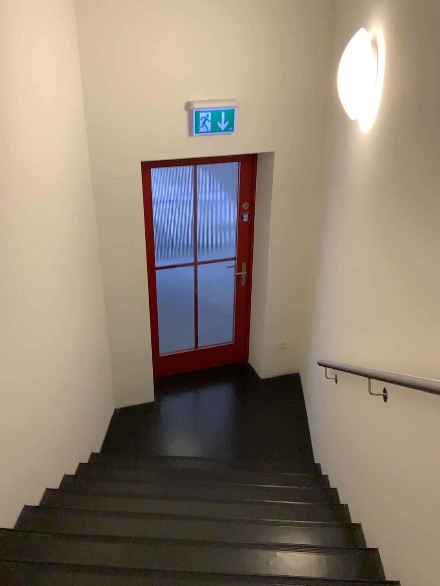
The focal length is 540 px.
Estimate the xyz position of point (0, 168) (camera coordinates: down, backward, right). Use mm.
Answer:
(-519, -2249, -919)

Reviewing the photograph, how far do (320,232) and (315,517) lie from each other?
2.13 meters

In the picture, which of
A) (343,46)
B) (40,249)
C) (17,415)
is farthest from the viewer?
(343,46)

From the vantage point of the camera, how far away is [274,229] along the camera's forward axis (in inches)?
179

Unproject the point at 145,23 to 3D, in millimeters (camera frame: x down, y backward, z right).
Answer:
(-1704, -3429, -474)

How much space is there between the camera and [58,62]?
2.96 metres

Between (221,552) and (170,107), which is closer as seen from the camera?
(221,552)

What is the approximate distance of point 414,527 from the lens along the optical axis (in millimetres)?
1796

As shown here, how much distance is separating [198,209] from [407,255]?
312 centimetres

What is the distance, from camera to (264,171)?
4388mm

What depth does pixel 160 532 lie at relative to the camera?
2.40 m

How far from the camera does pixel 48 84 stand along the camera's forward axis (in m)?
2.82

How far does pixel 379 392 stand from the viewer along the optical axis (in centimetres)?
228

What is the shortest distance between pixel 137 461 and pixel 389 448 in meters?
2.06

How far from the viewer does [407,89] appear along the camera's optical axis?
2032 millimetres

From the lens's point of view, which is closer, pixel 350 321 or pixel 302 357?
pixel 350 321

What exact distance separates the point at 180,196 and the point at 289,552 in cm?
325

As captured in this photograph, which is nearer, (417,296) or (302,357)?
(417,296)

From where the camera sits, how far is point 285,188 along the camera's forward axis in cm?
436

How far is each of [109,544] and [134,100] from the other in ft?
8.90

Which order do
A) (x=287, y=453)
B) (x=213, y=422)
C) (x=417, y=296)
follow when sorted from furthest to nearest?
1. (x=213, y=422)
2. (x=287, y=453)
3. (x=417, y=296)

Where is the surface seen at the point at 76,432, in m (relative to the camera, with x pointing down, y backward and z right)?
(0.92, -3.52, -0.94)

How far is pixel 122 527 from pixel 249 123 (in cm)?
283
